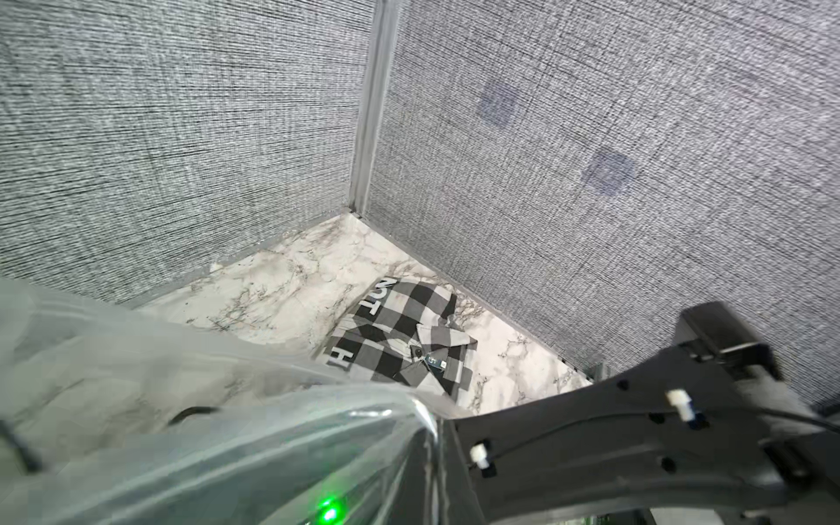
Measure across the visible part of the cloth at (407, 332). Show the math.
Physical size ≈ 25.4 cm
Endpoints: (340, 318), (475, 348)
Size in the image = √((475 − 340)² + (348 − 318)²) = 138 px
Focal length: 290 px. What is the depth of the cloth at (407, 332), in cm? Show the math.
Depth = focal length × physical size ÷ size in the image = 290 × 25.4 ÷ 138 = 53.4 cm
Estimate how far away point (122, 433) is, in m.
0.32
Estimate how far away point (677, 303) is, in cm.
54.0
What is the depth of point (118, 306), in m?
0.41
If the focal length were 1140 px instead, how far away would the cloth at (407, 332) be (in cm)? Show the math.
Depth = focal length × physical size ÷ size in the image = 1140 × 25.4 ÷ 138 = 209.8 cm
